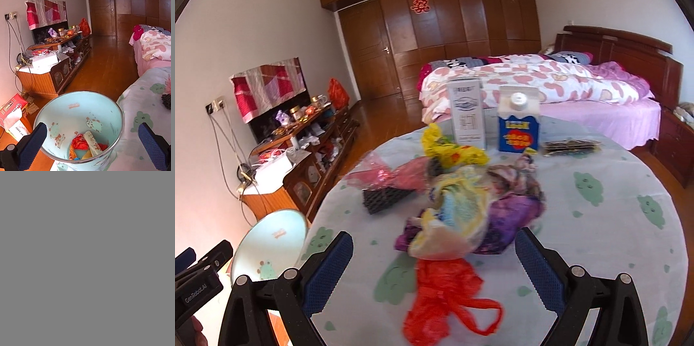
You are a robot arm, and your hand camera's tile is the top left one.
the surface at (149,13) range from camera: 235.0 cm
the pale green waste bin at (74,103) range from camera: 36.9 cm
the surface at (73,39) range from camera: 173.5 cm
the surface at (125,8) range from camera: 255.8 cm
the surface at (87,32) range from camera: 194.8 cm
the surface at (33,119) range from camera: 105.3 cm
